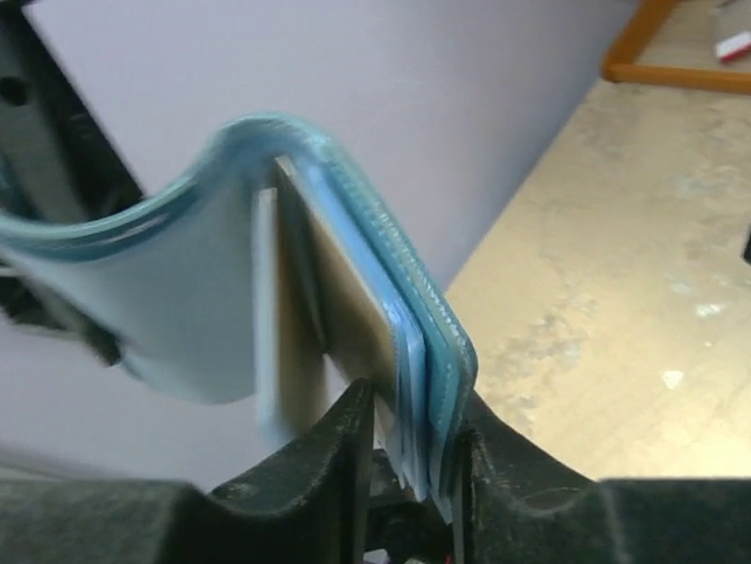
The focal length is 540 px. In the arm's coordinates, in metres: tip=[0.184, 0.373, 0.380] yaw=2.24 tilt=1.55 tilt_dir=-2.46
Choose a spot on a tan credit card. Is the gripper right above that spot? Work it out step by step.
Tan credit card: pixel (334, 292)
Where the gripper would land: (409, 388)
Gap right in the picture ≈ 0.006 m (measured parallel to the ground, though from here the point appears left of the landing spot)
Gap up in the picture ≈ 0.009 m
Picture right, in the arm's axes = (cos(yaw), sin(yaw)) = (cos(2.24), sin(2.24)) = (-0.620, 0.784)
Picture up, in the arm's axes = (-sin(yaw), cos(yaw)) = (-0.784, -0.620)
Move = gap right * picture right + gap up * picture up = 0.006 * (-0.620, 0.784) + 0.009 * (-0.784, -0.620) = (-0.011, -0.001) m
New position = tip + move = (0.184, 0.373) + (-0.011, -0.001) = (0.173, 0.372) m
Distance to move = sqrt((-0.011)^2 + (-0.001)^2) = 0.011 m
Lined up (within 0.02 m)? 0.011 < 0.02, so yes
